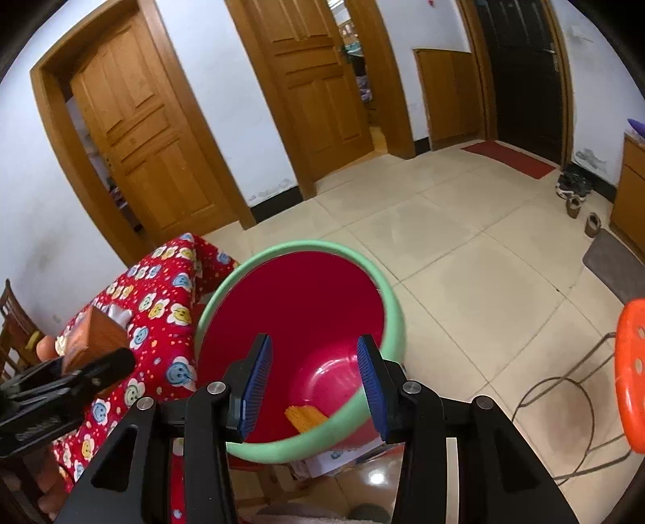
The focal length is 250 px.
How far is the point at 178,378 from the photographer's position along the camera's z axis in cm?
19.3

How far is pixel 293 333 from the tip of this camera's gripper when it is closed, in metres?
0.277

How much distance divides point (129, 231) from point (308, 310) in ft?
5.731

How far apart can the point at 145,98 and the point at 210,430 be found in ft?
6.157

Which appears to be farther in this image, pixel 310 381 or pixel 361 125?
pixel 361 125

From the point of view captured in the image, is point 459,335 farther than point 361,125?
No

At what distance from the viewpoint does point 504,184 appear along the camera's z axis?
45.66 inches

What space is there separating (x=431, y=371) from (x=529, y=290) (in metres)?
0.507

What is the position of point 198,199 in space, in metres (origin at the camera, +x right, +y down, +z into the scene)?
(-0.848, -0.547, 1.576)

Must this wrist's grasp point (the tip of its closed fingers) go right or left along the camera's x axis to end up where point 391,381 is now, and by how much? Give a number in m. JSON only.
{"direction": "right", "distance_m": 0.025}

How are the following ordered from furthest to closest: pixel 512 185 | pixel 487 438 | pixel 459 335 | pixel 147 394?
pixel 512 185, pixel 459 335, pixel 147 394, pixel 487 438

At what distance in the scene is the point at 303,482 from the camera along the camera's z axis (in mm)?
476

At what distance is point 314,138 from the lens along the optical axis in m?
1.655

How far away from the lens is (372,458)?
315mm

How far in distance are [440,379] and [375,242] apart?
0.695 meters

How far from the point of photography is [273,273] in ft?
1.066

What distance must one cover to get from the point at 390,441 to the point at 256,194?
62.93 inches

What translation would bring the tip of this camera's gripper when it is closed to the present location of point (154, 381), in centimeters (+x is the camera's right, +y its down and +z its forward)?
(-16.4, 6.9, 6.4)

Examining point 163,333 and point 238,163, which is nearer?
point 163,333

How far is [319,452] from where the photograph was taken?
14.0cm

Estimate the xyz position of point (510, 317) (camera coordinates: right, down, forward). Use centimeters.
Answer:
(64.3, 14.0, 63.7)

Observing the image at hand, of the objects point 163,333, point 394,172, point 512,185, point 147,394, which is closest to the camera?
point 147,394

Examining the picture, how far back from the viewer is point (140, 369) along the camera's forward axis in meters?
0.208

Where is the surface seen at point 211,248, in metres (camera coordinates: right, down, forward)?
(-0.224, -0.057, 0.491)

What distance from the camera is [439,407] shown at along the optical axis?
6.3 cm

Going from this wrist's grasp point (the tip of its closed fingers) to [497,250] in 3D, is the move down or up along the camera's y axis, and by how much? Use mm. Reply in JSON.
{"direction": "up", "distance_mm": 146}

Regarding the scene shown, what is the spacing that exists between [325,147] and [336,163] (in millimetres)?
173
